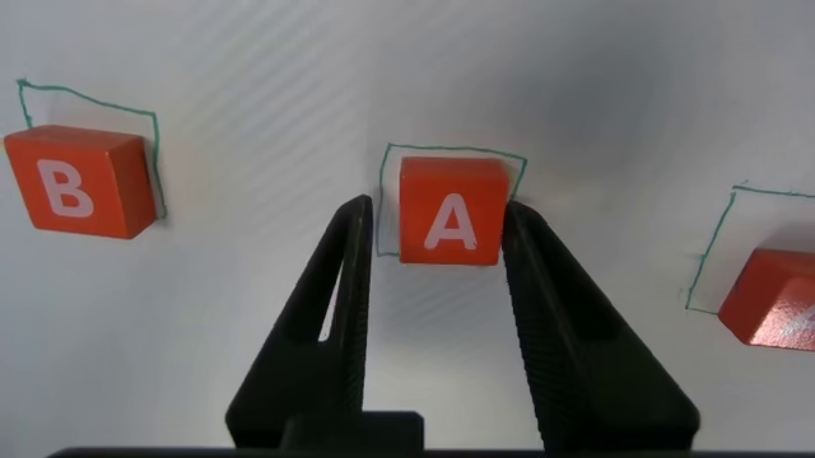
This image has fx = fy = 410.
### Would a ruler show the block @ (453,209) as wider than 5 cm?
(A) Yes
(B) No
B

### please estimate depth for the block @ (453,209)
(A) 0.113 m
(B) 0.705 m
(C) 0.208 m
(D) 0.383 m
A

